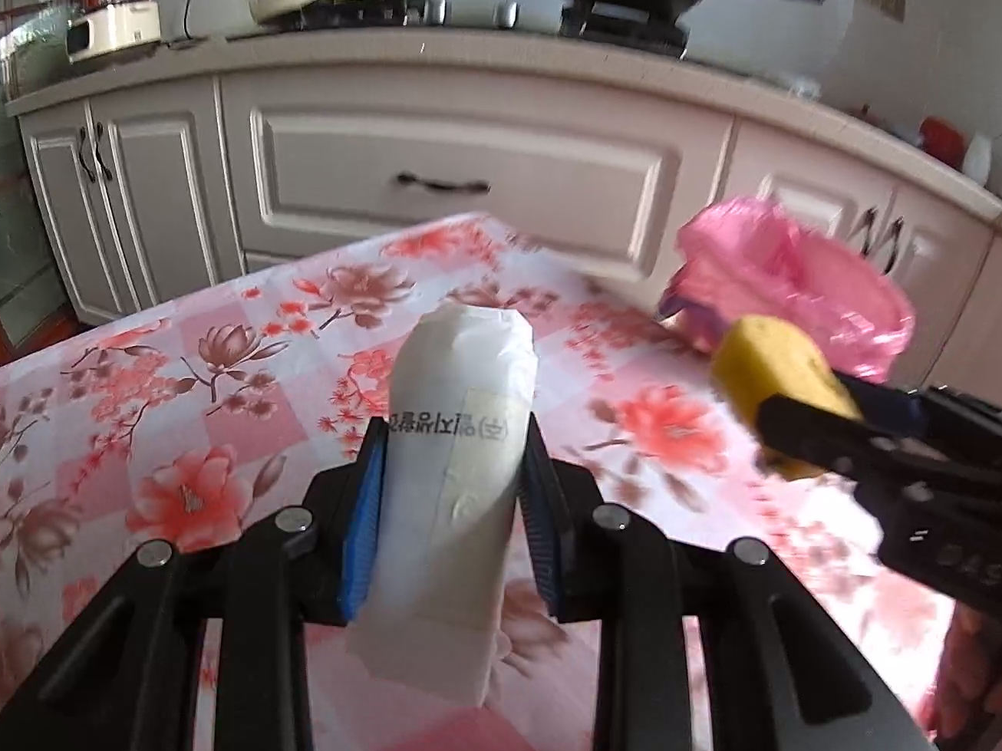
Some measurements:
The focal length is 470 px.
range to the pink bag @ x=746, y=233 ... 44.1 cm
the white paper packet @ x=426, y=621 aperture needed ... 2.9 cm
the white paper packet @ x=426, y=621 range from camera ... 9.4 cm
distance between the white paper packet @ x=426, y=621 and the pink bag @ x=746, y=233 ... 50.4 cm
